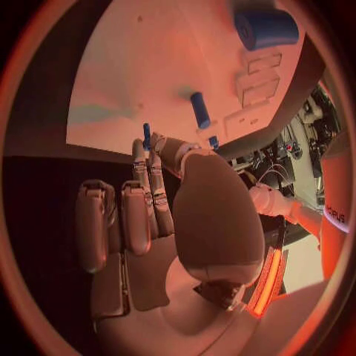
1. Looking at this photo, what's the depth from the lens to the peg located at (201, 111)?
104 mm.
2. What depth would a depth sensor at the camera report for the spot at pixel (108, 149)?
180 mm.
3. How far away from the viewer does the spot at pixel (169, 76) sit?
90 mm.
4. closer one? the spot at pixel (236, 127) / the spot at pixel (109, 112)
The spot at pixel (109, 112).
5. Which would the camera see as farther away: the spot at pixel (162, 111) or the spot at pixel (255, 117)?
The spot at pixel (255, 117).
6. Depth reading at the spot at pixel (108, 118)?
115 mm.
